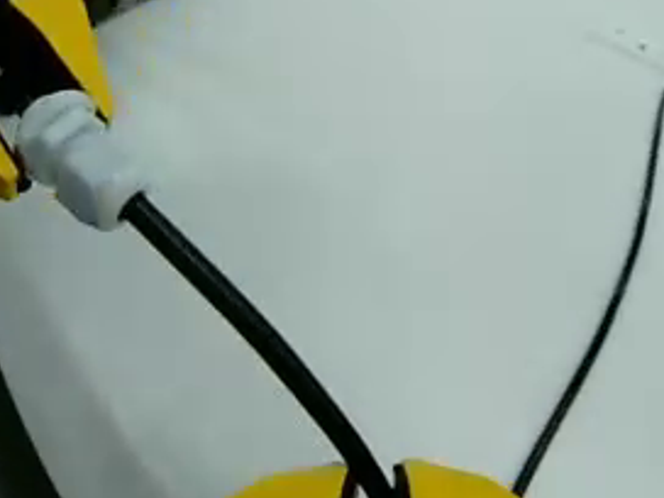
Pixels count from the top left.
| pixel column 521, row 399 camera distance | 23.6 centimeters |
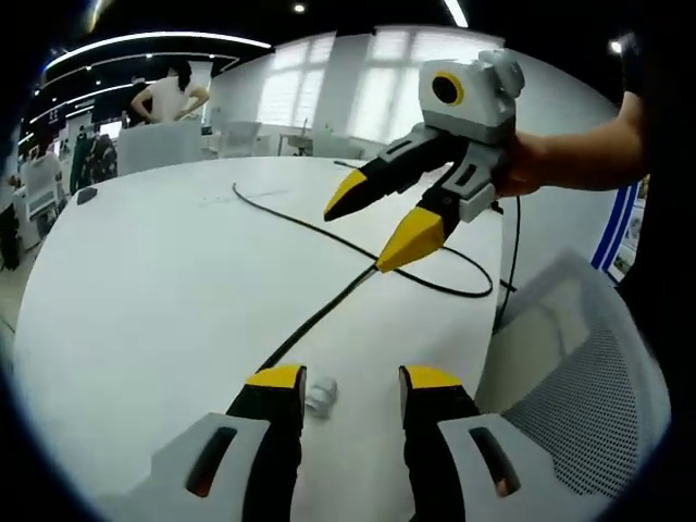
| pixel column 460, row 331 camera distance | 27.4 centimeters |
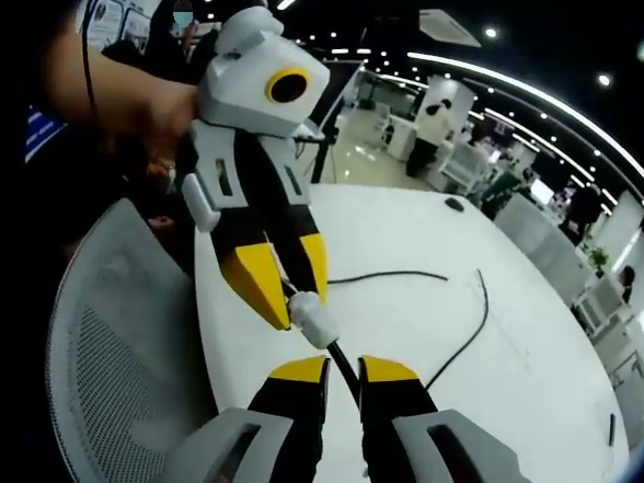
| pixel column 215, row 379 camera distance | 22.9 centimeters |
